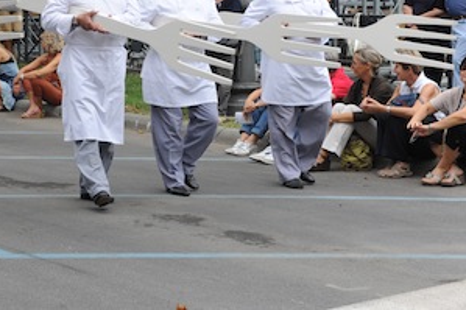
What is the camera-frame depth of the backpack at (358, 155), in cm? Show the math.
Opposite edges: (356, 135), (356, 171)
Real size parallel to the image plane ≈ 30.6 cm
Size in the image = 171 − 135 = 36 px
Focal length ≈ 1470 px
Distance from the camera = focal length × real size ÷ size in the image = 1470 × 30.6 ÷ 36 = 1249.5 cm
